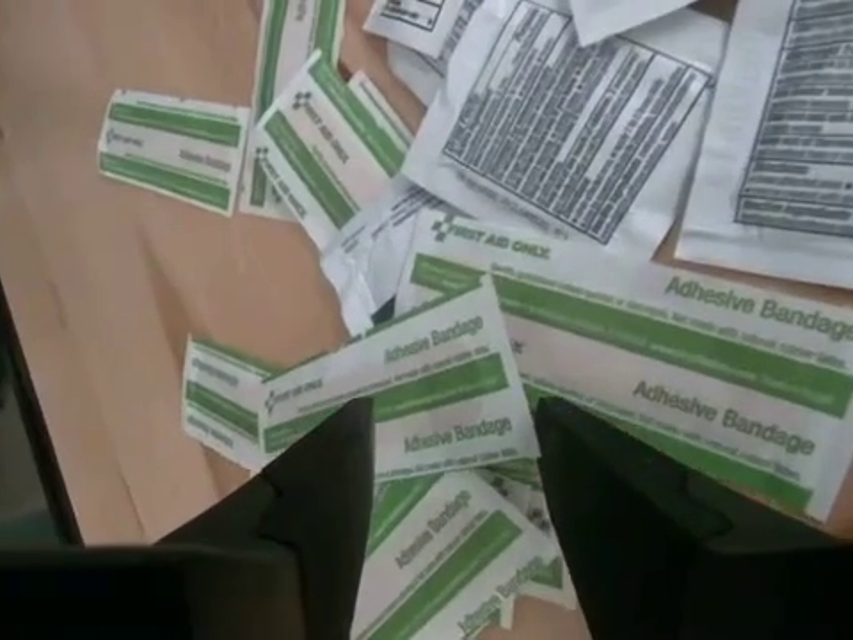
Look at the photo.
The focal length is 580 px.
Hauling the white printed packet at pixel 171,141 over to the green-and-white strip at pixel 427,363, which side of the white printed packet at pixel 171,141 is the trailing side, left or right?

left

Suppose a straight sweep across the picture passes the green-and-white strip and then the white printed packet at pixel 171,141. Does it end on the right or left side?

left

